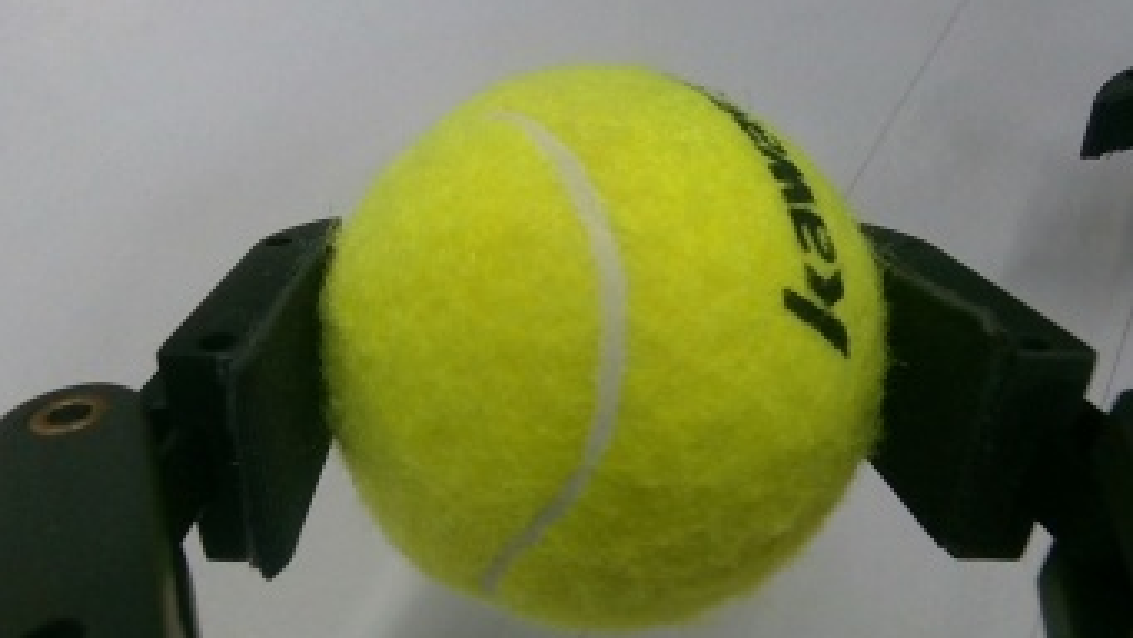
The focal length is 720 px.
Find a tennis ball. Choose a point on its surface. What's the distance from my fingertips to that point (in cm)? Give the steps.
Where the fingertips would meet: pixel (569, 301), depth ≈ 10.8 cm
Tennis ball: pixel (603, 307), depth ≈ 7.2 cm
Forward = object depth - fingertip depth = 7.2 - 10.8 = -3.6 cm
Right of the fingertips ≈ 0.2 cm
Down from the fingertips ≈ 0.2 cm
Straight-line distance = √(forward² + right² + down²) = √((-3.6)² + 0.2² + 0.2²) = 3.6 cm
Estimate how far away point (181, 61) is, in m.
0.232
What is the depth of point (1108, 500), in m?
0.068
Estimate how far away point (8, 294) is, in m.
0.189
